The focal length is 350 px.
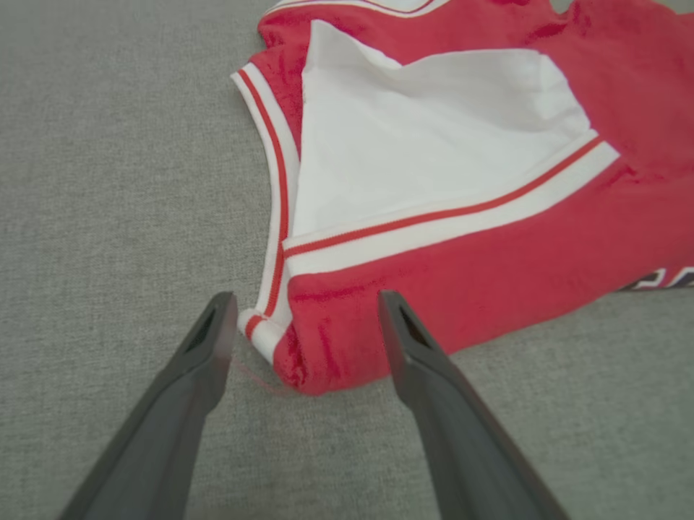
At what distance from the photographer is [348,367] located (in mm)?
118

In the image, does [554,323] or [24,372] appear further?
[554,323]

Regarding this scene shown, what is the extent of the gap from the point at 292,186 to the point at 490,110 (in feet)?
0.330

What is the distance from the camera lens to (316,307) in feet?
0.405

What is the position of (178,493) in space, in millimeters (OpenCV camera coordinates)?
(-33, 45, 63)

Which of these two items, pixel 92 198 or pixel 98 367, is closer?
pixel 98 367

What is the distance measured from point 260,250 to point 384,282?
2.15 inches

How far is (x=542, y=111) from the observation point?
0.174 m

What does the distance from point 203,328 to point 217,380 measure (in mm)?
14

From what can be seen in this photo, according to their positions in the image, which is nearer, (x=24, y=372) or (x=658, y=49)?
(x=24, y=372)

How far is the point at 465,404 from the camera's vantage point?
0.068 metres

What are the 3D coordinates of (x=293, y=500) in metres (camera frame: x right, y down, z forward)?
(-0.017, 0.079, 0.110)

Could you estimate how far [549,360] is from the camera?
140 millimetres

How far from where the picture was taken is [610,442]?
0.429ft

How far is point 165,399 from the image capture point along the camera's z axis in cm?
6.6

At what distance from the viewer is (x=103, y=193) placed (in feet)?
0.497

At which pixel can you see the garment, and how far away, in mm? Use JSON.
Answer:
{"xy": [505, 245], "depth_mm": 139}

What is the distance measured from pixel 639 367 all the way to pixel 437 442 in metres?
0.125
